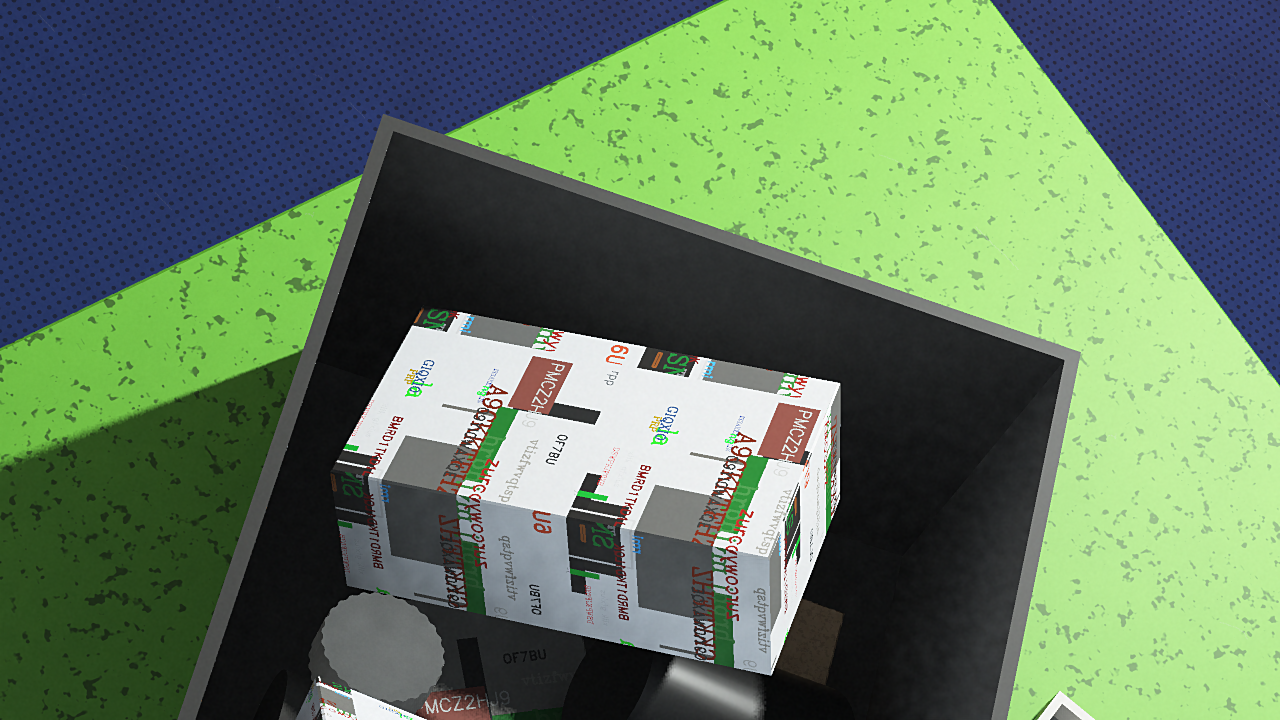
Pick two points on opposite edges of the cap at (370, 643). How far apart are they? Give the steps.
Real span: about 5.1 cm
Opposite edges: (320, 627), (441, 667)
Apparent span = sqrt((441 - 320)^2 + (667 - 627)^2) = 127 px
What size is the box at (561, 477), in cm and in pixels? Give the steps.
Real span: about 19.3 cm
Opposite edges: (351, 433), (825, 533)
Apparent span = sqrt((825 - 351)^2 + (533 - 433)^2) = 484 px
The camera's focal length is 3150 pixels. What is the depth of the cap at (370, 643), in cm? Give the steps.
Depth = focal length * real span / apparent span = 3150 * 5.1 / 127 = 126.5 cm
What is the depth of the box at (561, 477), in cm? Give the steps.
Depth = focal length * real span / apparent span = 3150 * 19.3 / 484 = 125.6 cm
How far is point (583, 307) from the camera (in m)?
1.34
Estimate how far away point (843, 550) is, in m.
1.47
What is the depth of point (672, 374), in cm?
125.3
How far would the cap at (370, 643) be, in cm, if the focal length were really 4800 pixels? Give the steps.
Depth = focal length * real span / apparent span = 4800 * 5.1 / 127 = 192.8 cm
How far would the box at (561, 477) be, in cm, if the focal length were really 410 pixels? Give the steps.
Depth = focal length * real span / apparent span = 410 * 19.3 / 484 = 16.3 cm
